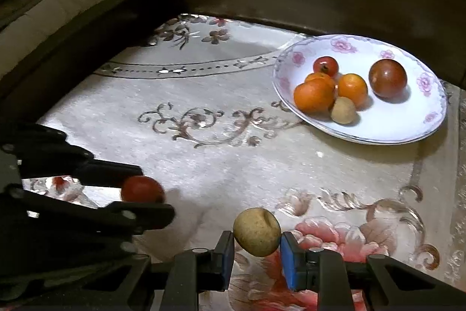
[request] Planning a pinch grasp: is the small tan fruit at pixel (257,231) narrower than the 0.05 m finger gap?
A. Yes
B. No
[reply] A
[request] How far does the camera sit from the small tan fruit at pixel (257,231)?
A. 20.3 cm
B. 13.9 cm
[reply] B
